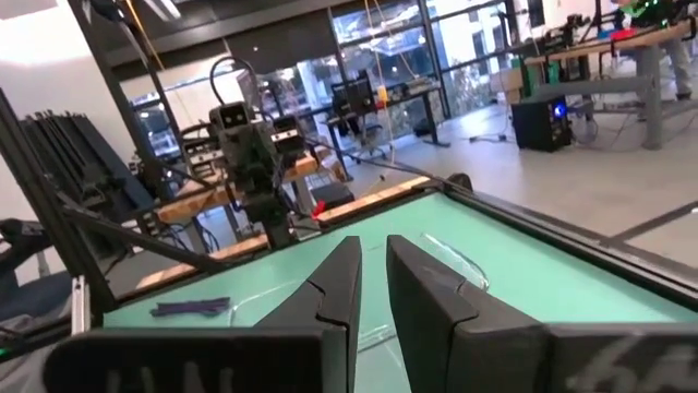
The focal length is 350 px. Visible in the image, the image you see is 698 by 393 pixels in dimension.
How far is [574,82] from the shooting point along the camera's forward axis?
2.911m

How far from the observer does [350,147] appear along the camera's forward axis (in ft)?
12.915

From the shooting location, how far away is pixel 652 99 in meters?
2.408

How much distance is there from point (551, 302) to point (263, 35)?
386.9 centimetres

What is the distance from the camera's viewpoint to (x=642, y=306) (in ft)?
1.086

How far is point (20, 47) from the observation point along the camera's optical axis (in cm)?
267.3

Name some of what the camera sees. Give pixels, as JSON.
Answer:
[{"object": "purple cable", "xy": [191, 308]}]

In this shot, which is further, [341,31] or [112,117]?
[341,31]

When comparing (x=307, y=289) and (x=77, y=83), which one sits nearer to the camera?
(x=307, y=289)

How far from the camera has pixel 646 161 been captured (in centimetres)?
237.0

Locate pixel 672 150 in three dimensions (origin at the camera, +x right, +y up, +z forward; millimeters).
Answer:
(2278, 288, 2404)

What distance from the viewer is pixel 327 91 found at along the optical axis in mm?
3866

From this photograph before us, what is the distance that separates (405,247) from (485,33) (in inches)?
193.68

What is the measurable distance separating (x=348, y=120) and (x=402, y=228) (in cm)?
329.1

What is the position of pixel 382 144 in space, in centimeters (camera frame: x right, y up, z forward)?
(40.1, 54.7, 408.8)

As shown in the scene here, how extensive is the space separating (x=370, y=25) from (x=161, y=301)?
3.933m

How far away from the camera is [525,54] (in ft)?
11.358
